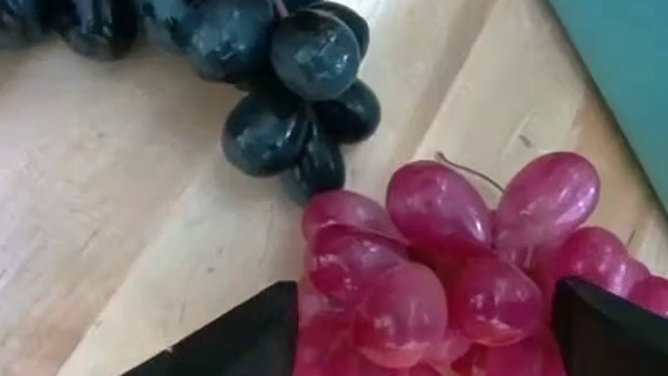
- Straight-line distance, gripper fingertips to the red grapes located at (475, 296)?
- 14 millimeters
